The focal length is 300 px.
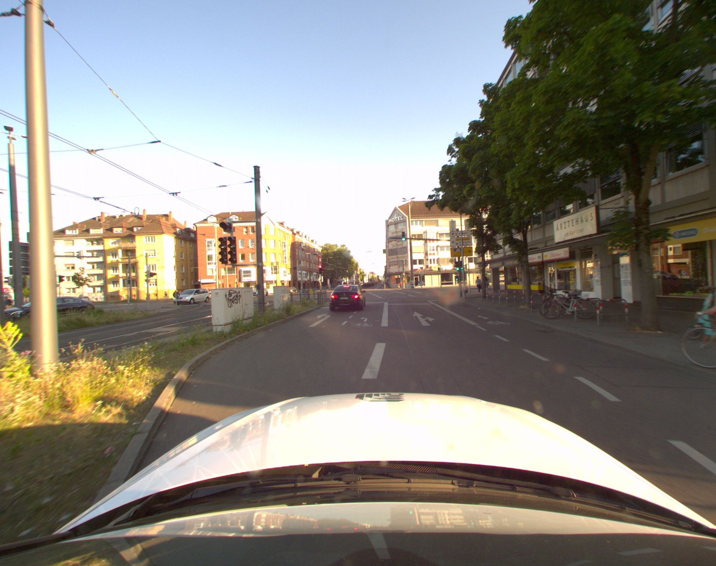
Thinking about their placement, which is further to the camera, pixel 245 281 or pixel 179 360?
pixel 245 281

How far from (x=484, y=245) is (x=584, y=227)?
330 inches

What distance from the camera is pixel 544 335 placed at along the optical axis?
8084 mm

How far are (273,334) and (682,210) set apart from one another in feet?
51.3

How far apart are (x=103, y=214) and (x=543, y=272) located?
9992 cm

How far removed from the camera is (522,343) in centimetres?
711

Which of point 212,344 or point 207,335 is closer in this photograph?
point 212,344

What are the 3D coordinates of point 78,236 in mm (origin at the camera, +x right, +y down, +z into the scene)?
(-64156, -10616, 72506)

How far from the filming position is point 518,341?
747 centimetres

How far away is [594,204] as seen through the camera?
14987 mm

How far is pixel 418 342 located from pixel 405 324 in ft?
11.0

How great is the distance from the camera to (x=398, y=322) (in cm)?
1178

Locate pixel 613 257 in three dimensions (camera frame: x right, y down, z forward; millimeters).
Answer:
(13697, -1357, 14908)

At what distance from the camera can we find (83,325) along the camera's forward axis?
14.0 meters

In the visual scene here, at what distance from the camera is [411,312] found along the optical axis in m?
15.1

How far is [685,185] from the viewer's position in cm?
1020

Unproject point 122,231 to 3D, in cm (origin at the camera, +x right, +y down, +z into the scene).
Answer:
(-5537, -1208, 7367)

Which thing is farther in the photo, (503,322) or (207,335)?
(503,322)

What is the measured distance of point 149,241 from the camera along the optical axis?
2761 inches

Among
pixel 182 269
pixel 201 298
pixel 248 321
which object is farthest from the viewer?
pixel 182 269

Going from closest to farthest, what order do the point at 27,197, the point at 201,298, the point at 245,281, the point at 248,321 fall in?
the point at 27,197
the point at 248,321
the point at 201,298
the point at 245,281

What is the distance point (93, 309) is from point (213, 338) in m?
15.7

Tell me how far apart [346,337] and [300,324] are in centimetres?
354
